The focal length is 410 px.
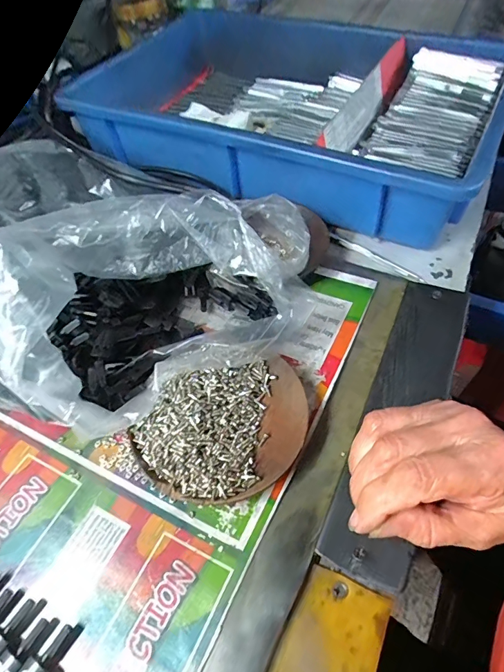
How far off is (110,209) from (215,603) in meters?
0.253

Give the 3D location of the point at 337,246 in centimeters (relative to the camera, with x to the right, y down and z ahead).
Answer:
(8.0, -8.3, 38.4)

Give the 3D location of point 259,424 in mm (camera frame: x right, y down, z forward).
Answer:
(5, 59, 270)

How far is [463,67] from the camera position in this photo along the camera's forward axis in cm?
48.0

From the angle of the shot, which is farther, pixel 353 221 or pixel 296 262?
pixel 353 221

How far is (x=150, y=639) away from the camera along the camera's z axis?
0.682 feet

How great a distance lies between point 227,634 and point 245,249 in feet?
0.819

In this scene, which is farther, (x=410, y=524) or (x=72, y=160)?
(x=72, y=160)

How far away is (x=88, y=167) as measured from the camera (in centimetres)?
35.4

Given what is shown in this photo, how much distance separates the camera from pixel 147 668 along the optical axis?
0.658 feet

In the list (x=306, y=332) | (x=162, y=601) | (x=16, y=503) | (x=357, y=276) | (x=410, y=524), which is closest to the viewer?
(x=410, y=524)

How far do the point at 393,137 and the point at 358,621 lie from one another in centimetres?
42.0

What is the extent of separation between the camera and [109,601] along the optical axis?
22.0 cm

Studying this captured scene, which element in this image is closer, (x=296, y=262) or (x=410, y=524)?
(x=410, y=524)

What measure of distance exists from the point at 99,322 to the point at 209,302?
9.0 cm

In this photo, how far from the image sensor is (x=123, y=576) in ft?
0.747

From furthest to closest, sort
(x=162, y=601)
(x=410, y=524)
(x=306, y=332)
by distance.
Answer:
(x=306, y=332), (x=162, y=601), (x=410, y=524)

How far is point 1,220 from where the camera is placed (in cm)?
32.6

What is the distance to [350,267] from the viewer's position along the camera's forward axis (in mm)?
368

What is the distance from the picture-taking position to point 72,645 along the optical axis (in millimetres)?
209

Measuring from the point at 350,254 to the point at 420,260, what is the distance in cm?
6.2

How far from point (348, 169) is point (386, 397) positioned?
186 mm

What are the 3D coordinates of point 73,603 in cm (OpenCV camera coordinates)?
(-9.9, 14.8, 22.0)
